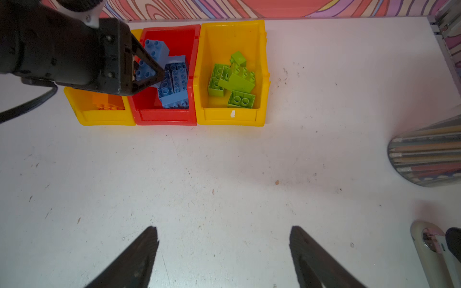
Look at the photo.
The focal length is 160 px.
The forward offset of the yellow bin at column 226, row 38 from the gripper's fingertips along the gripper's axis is 32 cm.
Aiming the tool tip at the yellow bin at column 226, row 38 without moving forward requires 0 cm to the right and 12 cm up.
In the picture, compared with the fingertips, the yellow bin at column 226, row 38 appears higher.
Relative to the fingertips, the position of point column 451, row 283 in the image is lower.
